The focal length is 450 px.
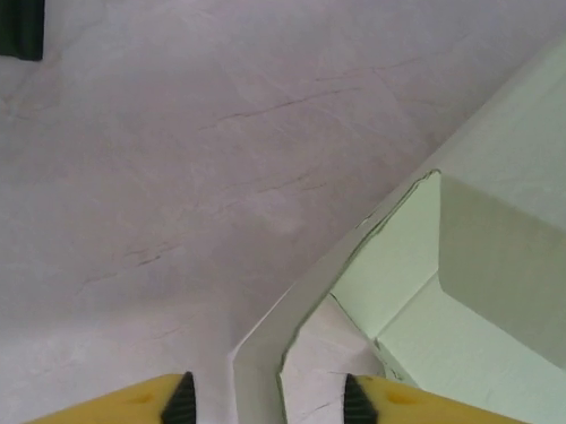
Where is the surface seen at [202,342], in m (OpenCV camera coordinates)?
(-0.030, 0.049, 0.163)

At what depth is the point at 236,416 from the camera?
0.16 m

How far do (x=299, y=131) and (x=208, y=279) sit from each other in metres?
0.07

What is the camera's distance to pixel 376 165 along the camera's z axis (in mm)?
196

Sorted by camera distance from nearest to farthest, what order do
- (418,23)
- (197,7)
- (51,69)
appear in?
1. (51,69)
2. (197,7)
3. (418,23)

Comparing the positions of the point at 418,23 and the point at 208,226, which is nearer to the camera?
the point at 208,226

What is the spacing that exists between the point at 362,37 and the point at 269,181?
0.08 meters

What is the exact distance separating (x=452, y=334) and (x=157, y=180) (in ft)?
0.45

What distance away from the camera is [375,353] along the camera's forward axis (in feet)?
0.60

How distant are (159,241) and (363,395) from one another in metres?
0.11

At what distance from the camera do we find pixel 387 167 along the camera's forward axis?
198 mm

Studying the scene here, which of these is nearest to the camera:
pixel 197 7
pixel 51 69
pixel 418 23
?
pixel 51 69

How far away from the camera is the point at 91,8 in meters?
0.17

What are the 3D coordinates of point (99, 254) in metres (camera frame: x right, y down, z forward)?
(-0.066, 0.015, 0.155)

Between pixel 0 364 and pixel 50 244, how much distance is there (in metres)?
0.04

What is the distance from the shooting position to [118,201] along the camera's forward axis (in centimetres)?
16.0

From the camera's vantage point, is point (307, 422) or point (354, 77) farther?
point (354, 77)

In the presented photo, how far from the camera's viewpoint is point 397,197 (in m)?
0.20

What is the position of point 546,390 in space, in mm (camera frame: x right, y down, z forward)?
(117, 80, 197)

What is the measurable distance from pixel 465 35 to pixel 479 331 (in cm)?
14.1

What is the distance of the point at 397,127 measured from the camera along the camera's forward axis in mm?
203

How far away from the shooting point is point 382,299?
0.609ft
